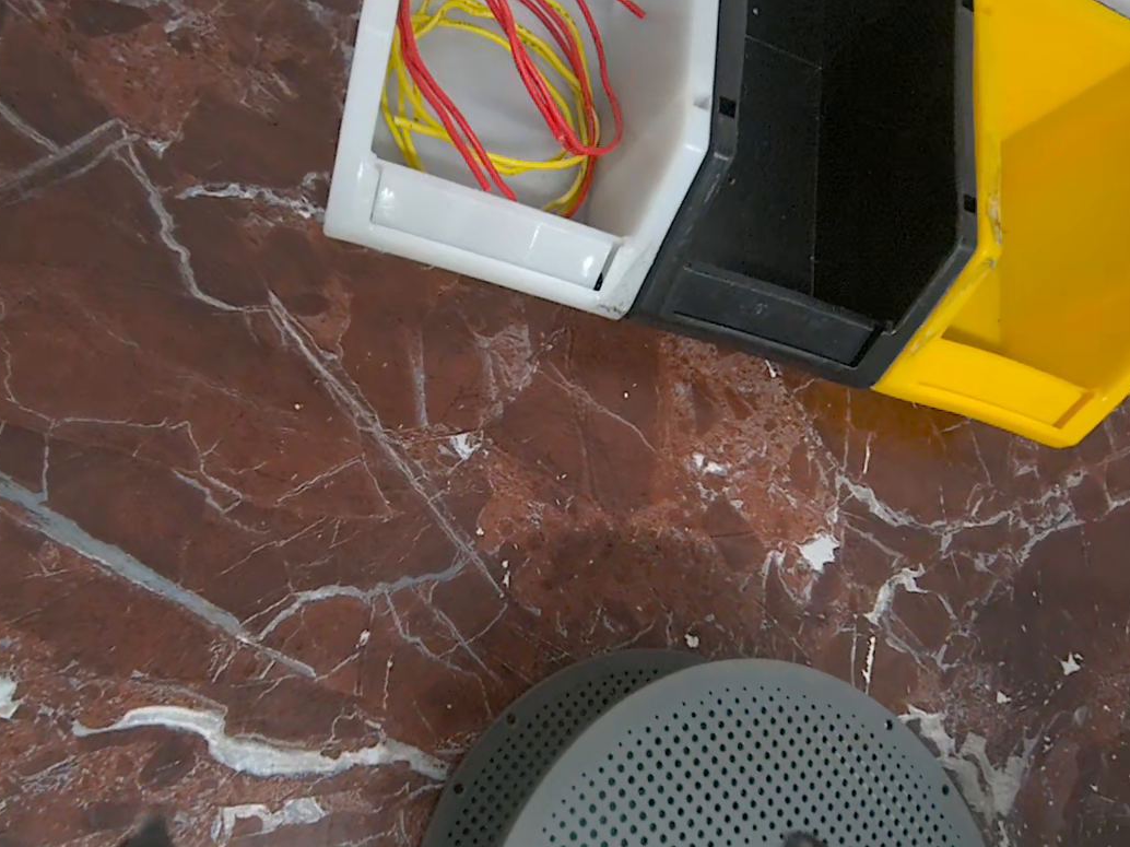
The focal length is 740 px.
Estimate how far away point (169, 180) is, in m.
0.277
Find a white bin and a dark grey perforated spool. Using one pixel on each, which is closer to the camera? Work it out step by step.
White bin: pixel (491, 234), depth ≈ 26.8 cm
Dark grey perforated spool: pixel (627, 830), depth ≈ 21.8 cm
Depths: 21.8 < 26.8
Answer: dark grey perforated spool
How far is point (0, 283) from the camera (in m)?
0.254
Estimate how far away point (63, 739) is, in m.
0.238
